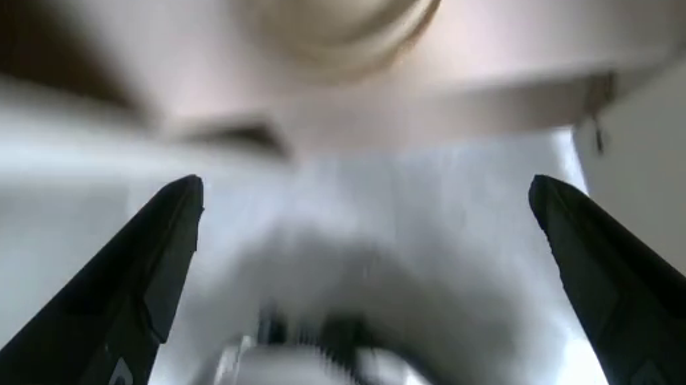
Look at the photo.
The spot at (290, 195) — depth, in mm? 815 mm
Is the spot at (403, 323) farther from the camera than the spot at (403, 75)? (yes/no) Yes
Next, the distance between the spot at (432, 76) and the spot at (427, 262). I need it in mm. 473 mm
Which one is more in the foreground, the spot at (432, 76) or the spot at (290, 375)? The spot at (432, 76)
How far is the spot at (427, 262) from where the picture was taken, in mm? 745 mm
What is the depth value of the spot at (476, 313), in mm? 722 mm
